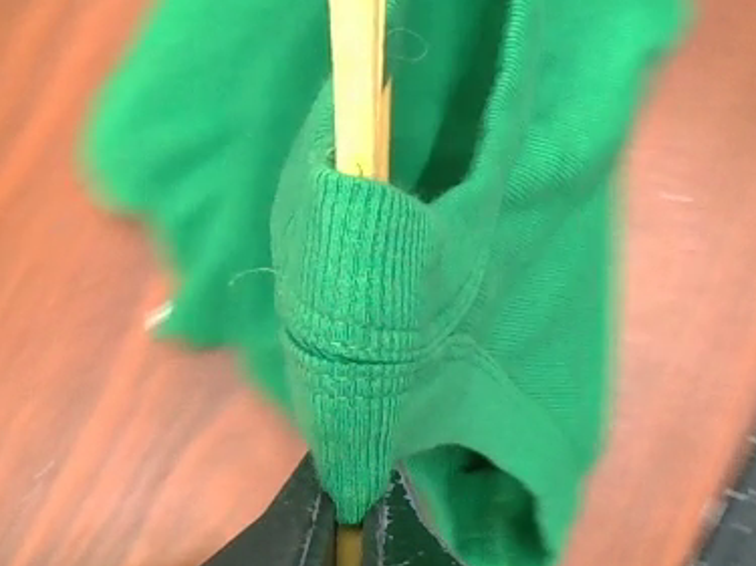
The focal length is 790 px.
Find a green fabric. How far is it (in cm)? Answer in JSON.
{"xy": [353, 331], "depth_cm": 10.5}
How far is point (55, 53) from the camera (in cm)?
31.1
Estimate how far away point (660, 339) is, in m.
0.309
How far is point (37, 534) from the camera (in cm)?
30.1
